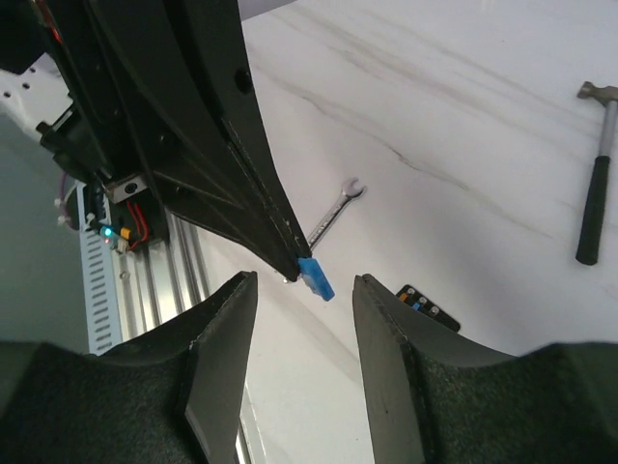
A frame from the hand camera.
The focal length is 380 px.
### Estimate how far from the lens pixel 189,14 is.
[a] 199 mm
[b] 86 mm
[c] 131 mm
c

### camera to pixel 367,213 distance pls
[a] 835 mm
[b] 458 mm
b

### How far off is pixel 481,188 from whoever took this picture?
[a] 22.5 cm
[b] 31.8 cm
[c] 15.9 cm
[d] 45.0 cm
d

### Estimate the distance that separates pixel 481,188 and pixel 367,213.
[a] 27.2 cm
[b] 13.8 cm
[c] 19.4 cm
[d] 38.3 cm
b

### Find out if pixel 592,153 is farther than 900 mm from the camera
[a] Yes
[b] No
b

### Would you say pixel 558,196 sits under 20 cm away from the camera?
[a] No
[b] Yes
a

